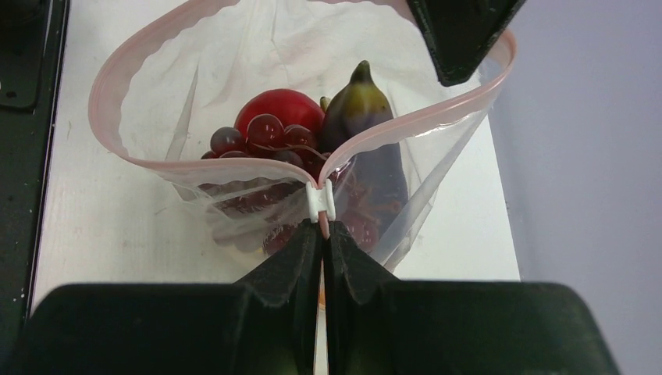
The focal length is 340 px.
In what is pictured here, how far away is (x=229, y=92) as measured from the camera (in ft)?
1.25

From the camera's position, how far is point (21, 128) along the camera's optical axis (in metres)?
0.27

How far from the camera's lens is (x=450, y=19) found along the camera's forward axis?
0.13m

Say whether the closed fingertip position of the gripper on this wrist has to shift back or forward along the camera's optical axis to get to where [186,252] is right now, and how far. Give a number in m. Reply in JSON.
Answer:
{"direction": "forward", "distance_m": 0.175}

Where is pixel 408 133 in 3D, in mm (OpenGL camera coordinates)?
(36, 24, -153)

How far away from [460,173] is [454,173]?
0.02 metres

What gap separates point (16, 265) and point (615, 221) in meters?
0.76

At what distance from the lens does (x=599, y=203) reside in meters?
0.57

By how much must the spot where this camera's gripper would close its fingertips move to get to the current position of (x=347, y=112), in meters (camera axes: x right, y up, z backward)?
(0.014, 0.062, -0.051)

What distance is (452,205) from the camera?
56.4 centimetres

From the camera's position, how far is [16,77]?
0.917 feet

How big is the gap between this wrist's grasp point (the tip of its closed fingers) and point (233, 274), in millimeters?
226

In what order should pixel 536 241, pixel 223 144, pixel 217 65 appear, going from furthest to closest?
1. pixel 536 241
2. pixel 217 65
3. pixel 223 144

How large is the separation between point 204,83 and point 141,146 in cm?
10.2

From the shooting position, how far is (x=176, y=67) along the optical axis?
1.149 feet

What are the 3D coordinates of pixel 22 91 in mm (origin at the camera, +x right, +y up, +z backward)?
(-255, 80, -279)

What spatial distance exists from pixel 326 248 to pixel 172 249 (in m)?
0.25

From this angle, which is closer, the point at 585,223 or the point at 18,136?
the point at 18,136

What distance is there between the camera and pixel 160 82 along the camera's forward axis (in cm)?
34.0

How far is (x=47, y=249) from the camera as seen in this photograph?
267 millimetres

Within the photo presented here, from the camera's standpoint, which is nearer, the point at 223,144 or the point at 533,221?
the point at 223,144

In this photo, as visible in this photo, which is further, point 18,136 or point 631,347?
point 631,347

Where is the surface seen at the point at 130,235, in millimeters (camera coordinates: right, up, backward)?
(-177, -43, -301)

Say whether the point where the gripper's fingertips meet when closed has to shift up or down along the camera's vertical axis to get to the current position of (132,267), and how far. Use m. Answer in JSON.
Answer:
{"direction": "down", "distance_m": 0.053}

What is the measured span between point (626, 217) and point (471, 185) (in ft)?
0.77

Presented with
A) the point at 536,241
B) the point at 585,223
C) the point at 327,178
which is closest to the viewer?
the point at 327,178

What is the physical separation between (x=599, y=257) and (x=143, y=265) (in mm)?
674
